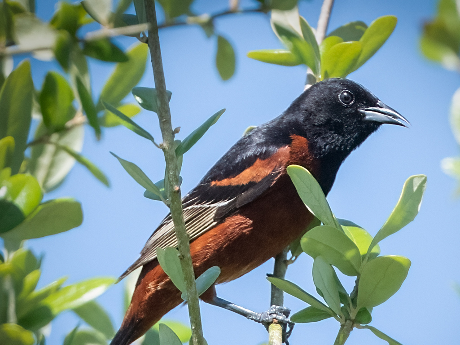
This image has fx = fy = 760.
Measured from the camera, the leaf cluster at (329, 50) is 10 in away.
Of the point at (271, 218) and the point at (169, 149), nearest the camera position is the point at (169, 149).
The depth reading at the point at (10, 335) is 7 in.
